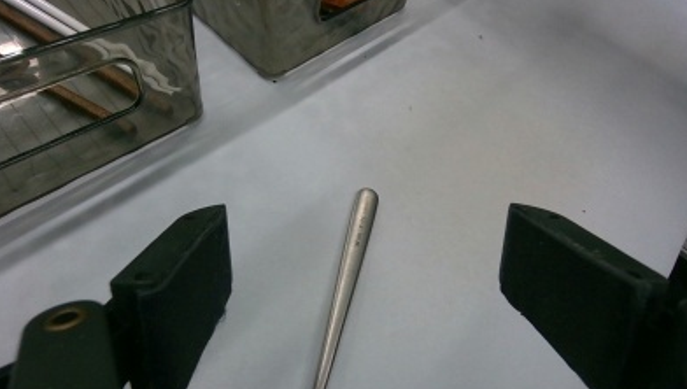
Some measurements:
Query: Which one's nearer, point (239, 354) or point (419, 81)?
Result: Point (239, 354), I think.
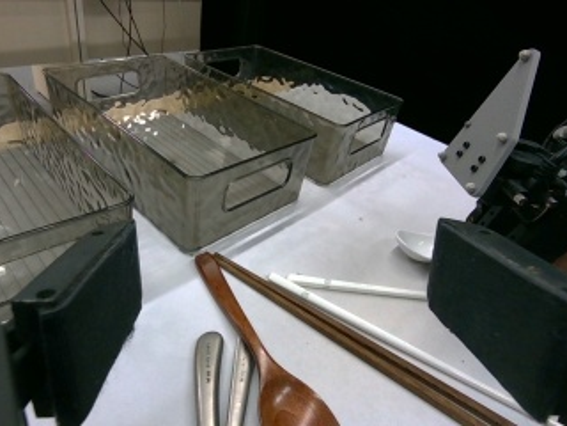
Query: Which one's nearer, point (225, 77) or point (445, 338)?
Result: Point (445, 338), I think.
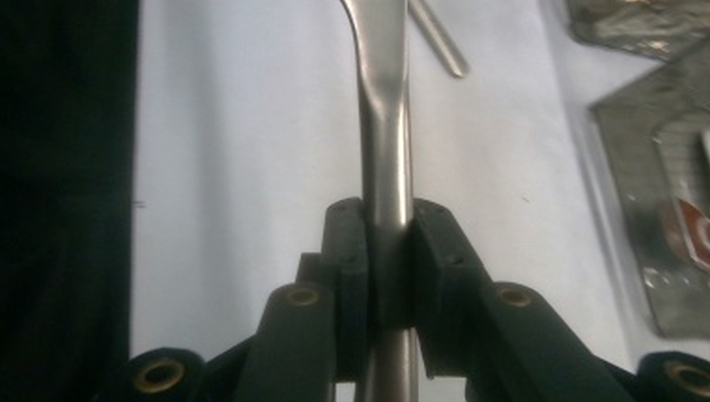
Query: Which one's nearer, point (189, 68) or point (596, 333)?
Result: Point (189, 68), I think.
